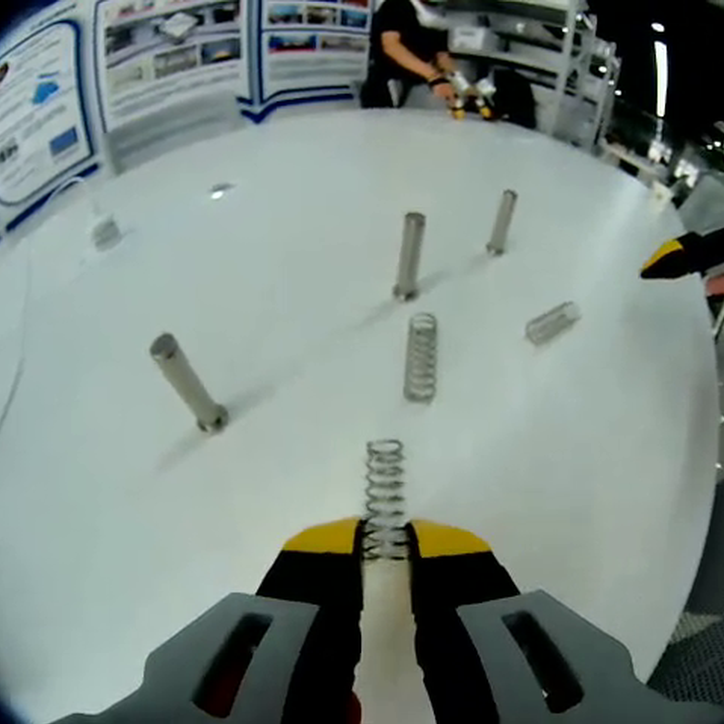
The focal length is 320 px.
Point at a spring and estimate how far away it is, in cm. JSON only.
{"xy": [384, 537], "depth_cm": 11.2}
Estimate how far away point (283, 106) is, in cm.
156.9
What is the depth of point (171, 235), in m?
0.26
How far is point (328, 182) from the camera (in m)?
0.34
